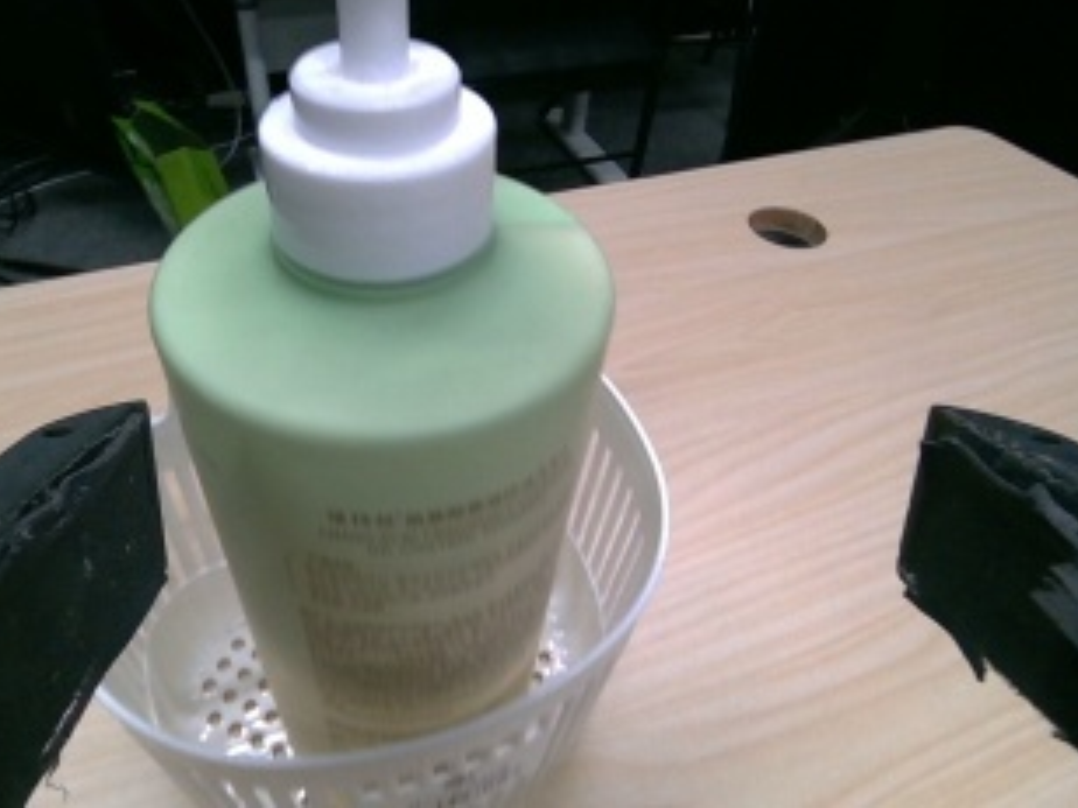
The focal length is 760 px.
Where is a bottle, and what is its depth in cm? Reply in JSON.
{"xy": [383, 306], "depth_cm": 11.8}
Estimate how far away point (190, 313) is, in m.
0.112
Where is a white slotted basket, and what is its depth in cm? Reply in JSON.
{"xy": [180, 690], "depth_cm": 24.3}
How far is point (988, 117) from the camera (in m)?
1.256
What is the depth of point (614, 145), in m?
1.840
